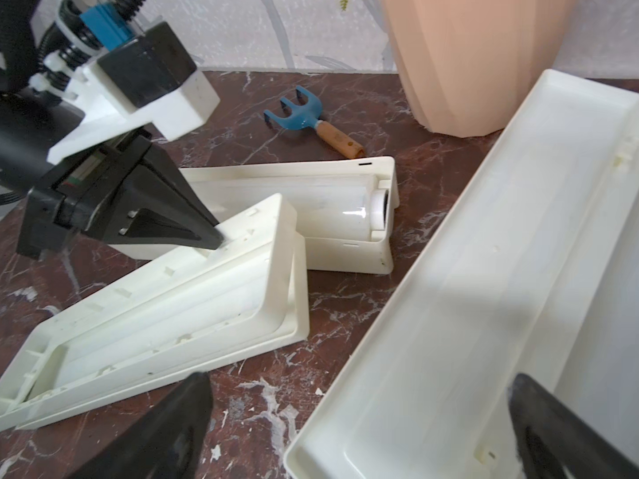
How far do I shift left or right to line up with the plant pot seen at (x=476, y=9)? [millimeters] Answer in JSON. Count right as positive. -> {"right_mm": 92}
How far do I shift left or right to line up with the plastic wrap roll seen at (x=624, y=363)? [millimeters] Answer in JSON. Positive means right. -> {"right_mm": 148}
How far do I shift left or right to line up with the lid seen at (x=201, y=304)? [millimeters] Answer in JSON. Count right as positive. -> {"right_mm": -129}
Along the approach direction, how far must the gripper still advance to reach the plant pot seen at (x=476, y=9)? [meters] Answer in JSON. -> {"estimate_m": 0.214}
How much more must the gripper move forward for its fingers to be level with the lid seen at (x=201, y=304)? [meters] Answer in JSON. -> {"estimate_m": 0.127}
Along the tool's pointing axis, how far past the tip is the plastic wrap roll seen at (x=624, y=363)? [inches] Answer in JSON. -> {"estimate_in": 2.1}
